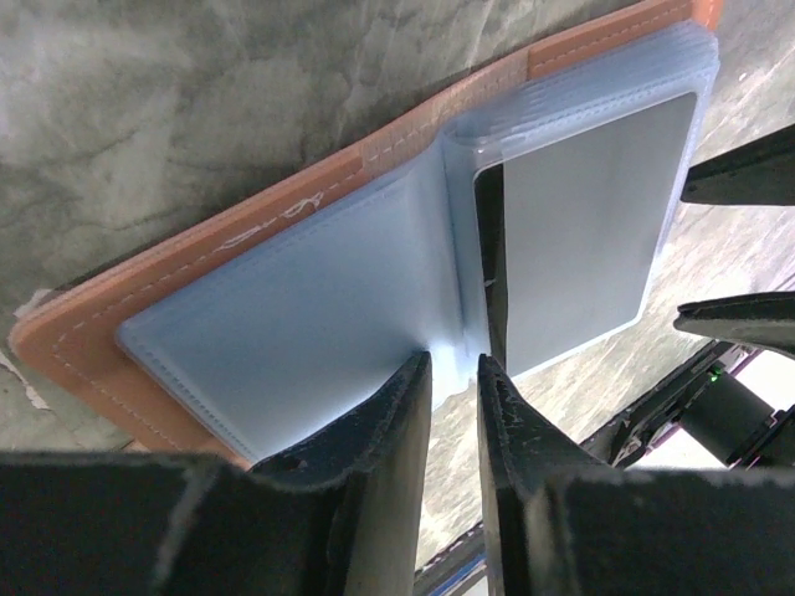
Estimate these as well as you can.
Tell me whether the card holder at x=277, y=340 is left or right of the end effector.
That's left.
